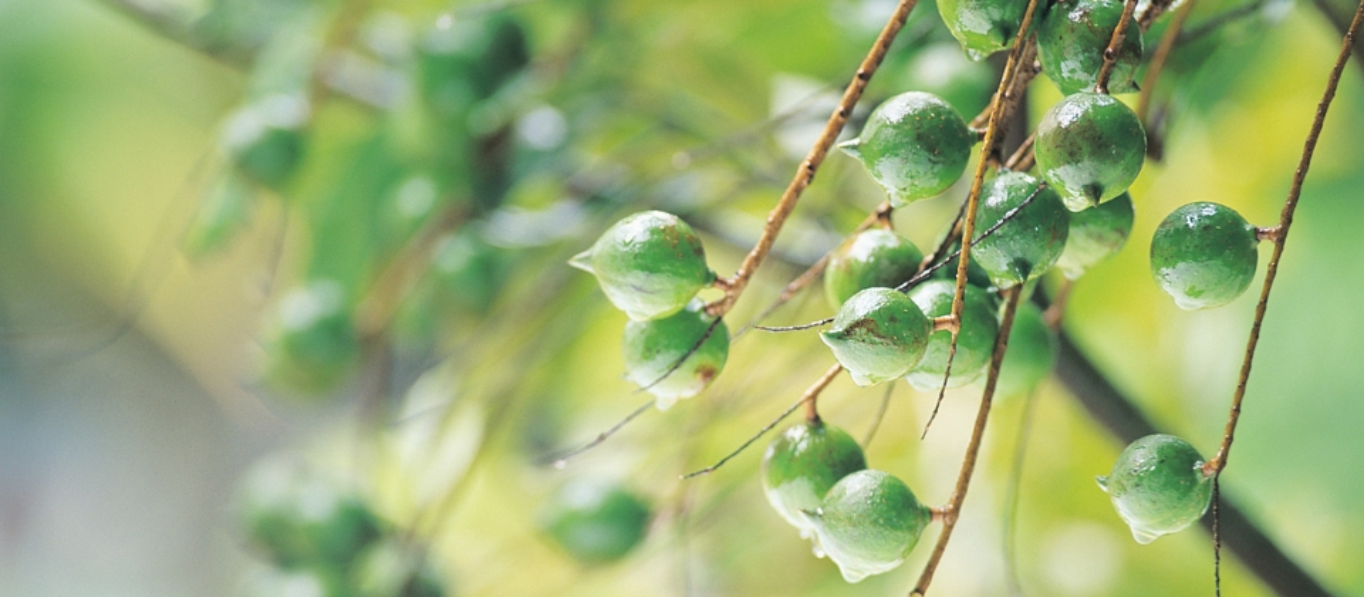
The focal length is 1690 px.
Input: Can you tell if the cluster of green nuts located at <661, 303> is more than 330 mm away from the camera?
A) Yes
B) No
Output: A
Input: Judging from the image, how far is the cluster of green nuts located at <661, 303> from the nut with pointed tip located at <912, 147>?
A) 141 mm
B) 73 mm
Output: B
Input: How far is point <870, 320> to the green macadamia nut located at <648, 265>?
A) 12 mm
B) 21 mm
C) 65 mm
D) 37 mm
Output: C
Input: How far back from the lens is the green macadamia nut located at <648, 265>?
A) 195 mm
B) 601 mm
C) 413 mm
D) 284 mm
Output: C
Input: Can you measure point <1154, 479> to point <900, 326>?
A) 167 mm
B) 49 mm
C) 111 mm
D) 73 mm
Output: D
Input: Give me the range from the camera to the nut with pointed tip located at <912, 147>.
A) 398 mm
B) 234 mm
Output: A
